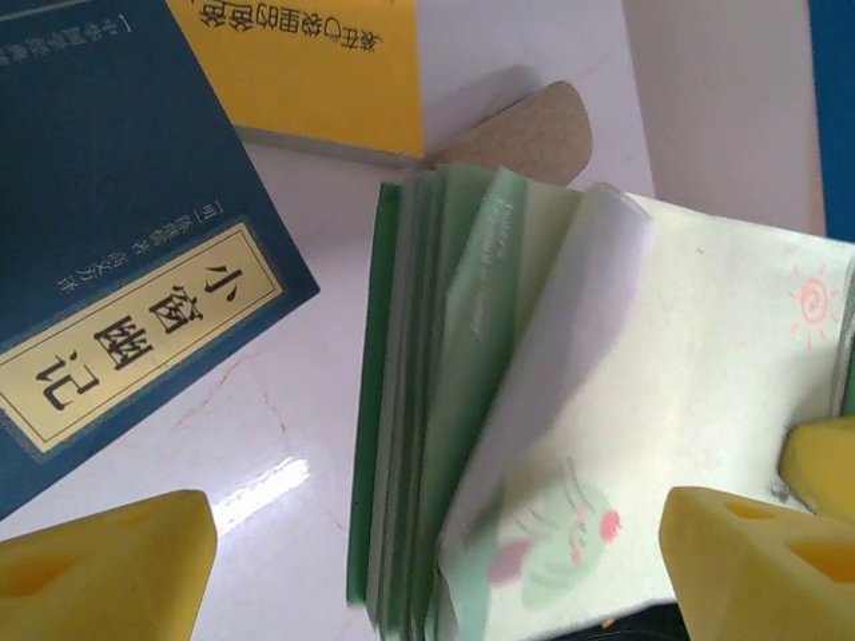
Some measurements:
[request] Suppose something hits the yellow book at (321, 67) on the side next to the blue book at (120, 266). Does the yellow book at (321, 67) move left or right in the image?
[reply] right
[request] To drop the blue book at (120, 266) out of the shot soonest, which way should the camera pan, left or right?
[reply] right
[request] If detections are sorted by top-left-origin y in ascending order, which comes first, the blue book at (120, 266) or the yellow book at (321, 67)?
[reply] the yellow book
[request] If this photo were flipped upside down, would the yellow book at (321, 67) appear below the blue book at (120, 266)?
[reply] yes
